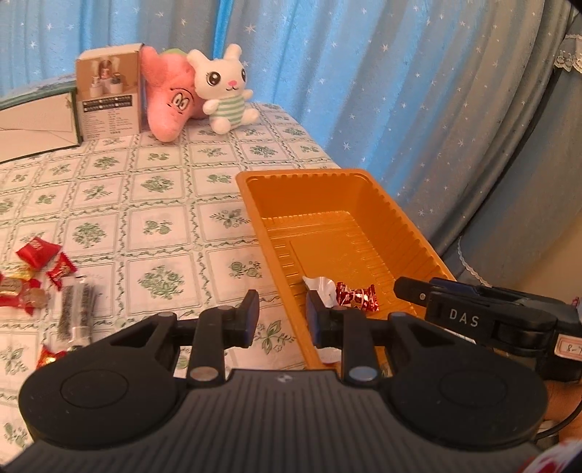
**Question:** nearer the camera? pixel [336, 284] or pixel [227, 417]
Tell me briefly.
**Answer:** In the depth comparison of pixel [336, 284] and pixel [227, 417], the closer one is pixel [227, 417].

**Question:** Distance of pixel [204, 409] from the lens? Tell me briefly.
**Answer:** Pixel [204, 409] sits 4.7 centimetres from the camera.

**Question:** Compared with pixel [459, 256], is pixel [306, 218] farther from the camera?
**Answer:** no

**Question:** From the camera's point of view, is pixel [127, 79] or pixel [196, 440] farther away? Tell me briefly.
**Answer:** Comparing pixel [196, 440] with pixel [127, 79], the object at greater depth is pixel [127, 79].

